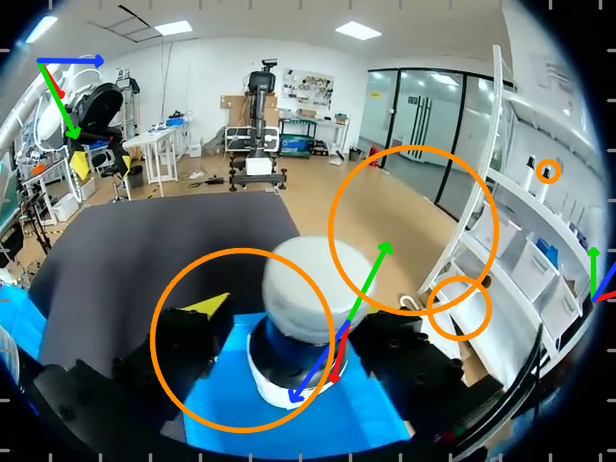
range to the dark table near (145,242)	1 ft
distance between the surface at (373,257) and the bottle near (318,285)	6 ft
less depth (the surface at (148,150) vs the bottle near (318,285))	the bottle near (318,285)
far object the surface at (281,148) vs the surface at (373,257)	the surface at (281,148)
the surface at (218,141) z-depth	11 ft
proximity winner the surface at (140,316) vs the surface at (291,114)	the surface at (140,316)
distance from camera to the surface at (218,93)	10 ft
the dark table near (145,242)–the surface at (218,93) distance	13 ft
